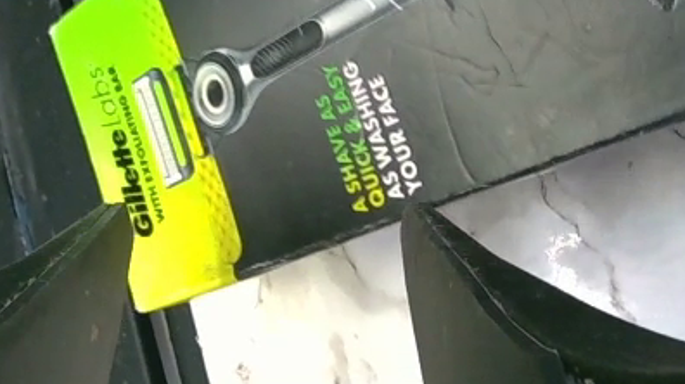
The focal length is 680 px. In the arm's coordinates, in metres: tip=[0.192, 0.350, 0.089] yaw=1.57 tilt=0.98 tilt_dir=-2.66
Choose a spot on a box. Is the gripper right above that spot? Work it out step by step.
Box: at (300, 66)
Where the gripper would land: (317, 206)
Error right in the image ≈ -0.004 m
Error up in the image ≈ 0.034 m
Image right, in the arm's axes = (cos(yaw), sin(yaw)) = (cos(1.57), sin(1.57)) = (0.001, 1.000)
Image up, in the arm's axes = (-sin(yaw), cos(yaw)) = (-1.000, 0.001)
Move = error right × image right + error up × image up = -0.004 × (0.001, 1.000) + 0.034 × (-1.000, 0.001) = (-0.034, -0.004) m
Target = tip + move = (0.192, 0.350) + (-0.034, -0.004) = (0.158, 0.346) m
Length of the move = √((-0.034)² + (-0.004)²) = 0.034 m
Lined up (within 0.02 m)? 0.034 ≥ 0.02, so no
